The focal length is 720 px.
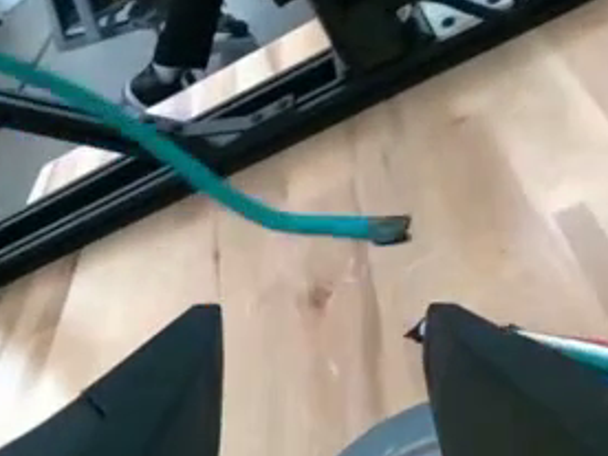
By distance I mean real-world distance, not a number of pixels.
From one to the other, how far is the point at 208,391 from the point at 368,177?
336 millimetres

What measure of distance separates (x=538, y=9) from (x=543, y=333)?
0.783ft

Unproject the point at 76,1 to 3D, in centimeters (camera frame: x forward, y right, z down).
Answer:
(229.7, -75.5, -75.0)

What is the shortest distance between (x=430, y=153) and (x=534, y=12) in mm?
119

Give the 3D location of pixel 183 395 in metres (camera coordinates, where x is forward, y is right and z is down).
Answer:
(0.075, -0.013, 0.018)

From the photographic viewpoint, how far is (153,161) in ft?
1.71

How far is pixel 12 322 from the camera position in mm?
505

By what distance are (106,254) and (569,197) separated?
12.56 inches

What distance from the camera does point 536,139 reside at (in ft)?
1.21

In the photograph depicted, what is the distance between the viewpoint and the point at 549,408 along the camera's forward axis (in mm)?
73

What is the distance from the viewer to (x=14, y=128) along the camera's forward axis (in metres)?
0.47

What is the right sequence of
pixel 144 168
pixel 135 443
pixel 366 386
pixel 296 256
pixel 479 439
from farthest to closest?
1. pixel 144 168
2. pixel 296 256
3. pixel 366 386
4. pixel 479 439
5. pixel 135 443

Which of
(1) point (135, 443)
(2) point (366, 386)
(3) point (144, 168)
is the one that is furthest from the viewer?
(3) point (144, 168)

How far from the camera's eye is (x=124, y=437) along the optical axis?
2.53 inches

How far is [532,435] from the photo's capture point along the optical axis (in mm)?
75

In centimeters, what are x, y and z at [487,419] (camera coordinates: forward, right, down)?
(8.5, 2.1, 2.2)

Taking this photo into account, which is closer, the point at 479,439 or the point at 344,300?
the point at 479,439

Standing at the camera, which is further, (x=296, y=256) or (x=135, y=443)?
(x=296, y=256)

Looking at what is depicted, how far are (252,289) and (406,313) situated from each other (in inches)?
3.96

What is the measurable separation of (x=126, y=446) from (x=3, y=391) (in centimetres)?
43.3

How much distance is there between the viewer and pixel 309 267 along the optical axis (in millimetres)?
386

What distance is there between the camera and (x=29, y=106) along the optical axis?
0.47 metres
